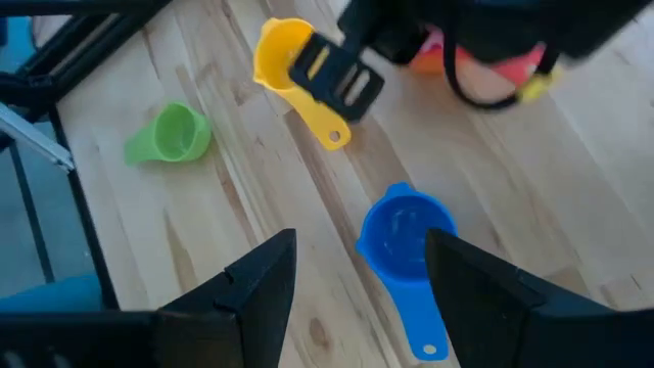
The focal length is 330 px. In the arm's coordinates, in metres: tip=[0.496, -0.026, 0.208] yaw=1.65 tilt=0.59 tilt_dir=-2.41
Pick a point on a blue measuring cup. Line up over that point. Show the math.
Blue measuring cup: pixel (407, 213)
Where the gripper would land: (432, 227)
Gap right in the picture ≈ -0.021 m
Gap up in the picture ≈ 0.013 m
Picture right, in the arm's axes = (cos(yaw), sin(yaw)) = (cos(1.65), sin(1.65)) = (-0.079, 0.997)
Picture up, in the arm's axes = (-sin(yaw), cos(yaw)) = (-0.997, -0.079)
Move = gap right × picture right + gap up × picture up = -0.021 × (-0.079, 0.997) + 0.013 × (-0.997, -0.079) = (-0.011, -0.022) m
Goal = tip + move = (0.496, -0.026) + (-0.011, -0.022) = (0.485, -0.048) m
Distance to move = √((-0.011)² + (-0.022)²) = 0.025 m
Lined up to begin with (within 0.02 m)? 0.025 ≥ 0.02, so no
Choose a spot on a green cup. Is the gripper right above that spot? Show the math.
Green cup: pixel (171, 141)
Where the gripper would land: (432, 227)
Gap right in the picture ≈ -0.292 m
Gap up in the picture ≈ 0.097 m
Picture right, in the arm's axes = (cos(yaw), sin(yaw)) = (cos(1.65), sin(1.65)) = (-0.079, 0.997)
Picture up, in the arm's axes = (-sin(yaw), cos(yaw)) = (-0.997, -0.079)
Move = gap right × picture right + gap up × picture up = -0.292 × (-0.079, 0.997) + 0.097 × (-0.997, -0.079) = (-0.074, -0.299) m
Goal = tip + move = (0.496, -0.026) + (-0.074, -0.299) = (0.422, -0.325) m
Distance to move = √((-0.074)² + (-0.299)²) = 0.308 m
Lined up (within 0.02 m)? 0.308 ≥ 0.02, so no
